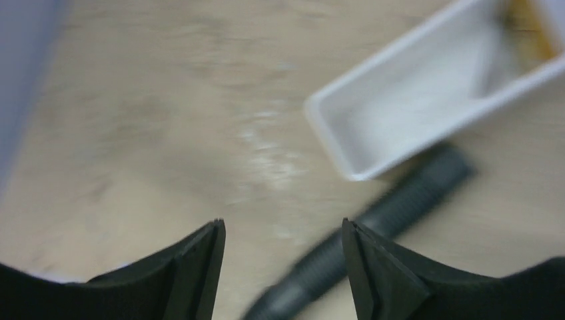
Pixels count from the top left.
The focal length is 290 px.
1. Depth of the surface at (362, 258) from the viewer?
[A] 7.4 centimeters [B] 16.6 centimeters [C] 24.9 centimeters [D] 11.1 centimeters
D
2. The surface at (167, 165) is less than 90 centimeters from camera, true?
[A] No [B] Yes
B
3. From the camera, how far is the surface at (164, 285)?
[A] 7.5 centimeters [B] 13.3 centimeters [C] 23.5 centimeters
A
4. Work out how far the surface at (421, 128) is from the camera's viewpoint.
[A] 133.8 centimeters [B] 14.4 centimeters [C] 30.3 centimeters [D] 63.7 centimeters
C
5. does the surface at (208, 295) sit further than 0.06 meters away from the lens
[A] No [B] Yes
B
